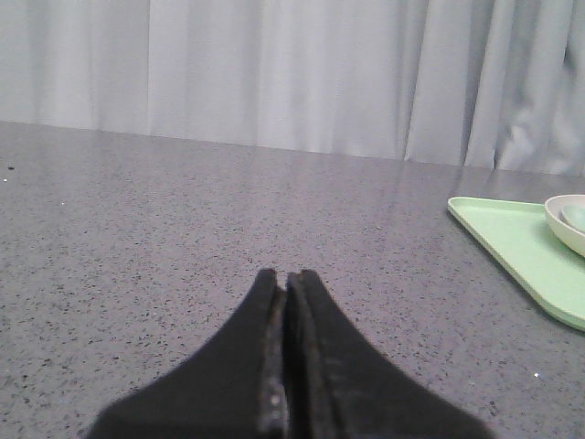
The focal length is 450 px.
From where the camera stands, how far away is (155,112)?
2.470 ft

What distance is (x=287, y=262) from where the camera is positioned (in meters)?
0.372

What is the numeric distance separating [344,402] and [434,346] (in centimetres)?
24.2

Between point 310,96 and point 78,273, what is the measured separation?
0.513 m

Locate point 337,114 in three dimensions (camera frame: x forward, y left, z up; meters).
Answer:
(0.757, -0.075, 0.143)

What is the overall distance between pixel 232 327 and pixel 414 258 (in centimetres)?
34.0

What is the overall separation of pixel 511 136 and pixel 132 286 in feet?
2.309

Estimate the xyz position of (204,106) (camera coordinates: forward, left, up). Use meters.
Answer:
(0.751, 0.149, 0.155)

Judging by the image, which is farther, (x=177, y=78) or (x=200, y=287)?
(x=177, y=78)

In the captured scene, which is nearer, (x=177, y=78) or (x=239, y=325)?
(x=239, y=325)

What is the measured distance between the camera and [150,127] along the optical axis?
0.761 m

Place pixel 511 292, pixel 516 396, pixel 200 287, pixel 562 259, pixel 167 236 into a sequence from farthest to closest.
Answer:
1. pixel 562 259
2. pixel 167 236
3. pixel 511 292
4. pixel 200 287
5. pixel 516 396

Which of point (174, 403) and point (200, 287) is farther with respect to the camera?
point (200, 287)

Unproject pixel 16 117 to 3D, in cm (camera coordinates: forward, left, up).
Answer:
(75.5, 46.2, 13.6)

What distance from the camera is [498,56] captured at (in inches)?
28.71

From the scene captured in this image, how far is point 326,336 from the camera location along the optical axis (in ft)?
0.276

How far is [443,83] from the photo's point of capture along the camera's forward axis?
73.6 centimetres

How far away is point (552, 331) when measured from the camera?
31.3cm

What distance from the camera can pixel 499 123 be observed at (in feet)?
2.543

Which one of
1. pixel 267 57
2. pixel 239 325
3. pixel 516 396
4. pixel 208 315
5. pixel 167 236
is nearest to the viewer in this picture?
pixel 239 325

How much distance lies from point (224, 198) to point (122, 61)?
37.0cm

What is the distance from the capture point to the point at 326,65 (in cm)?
73.2

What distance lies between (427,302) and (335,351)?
0.275 metres
